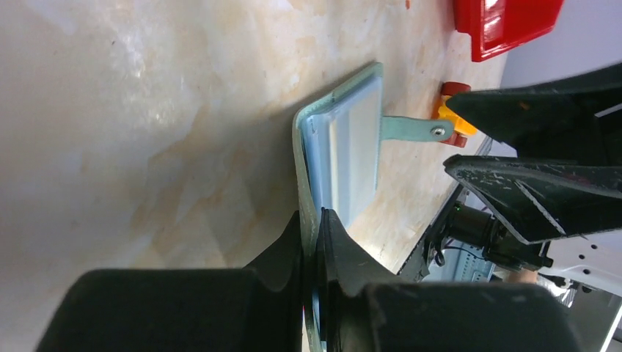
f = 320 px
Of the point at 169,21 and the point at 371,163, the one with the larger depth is the point at 371,163.
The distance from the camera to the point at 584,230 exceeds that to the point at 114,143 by 8 cm.
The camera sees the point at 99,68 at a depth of 9 cm.
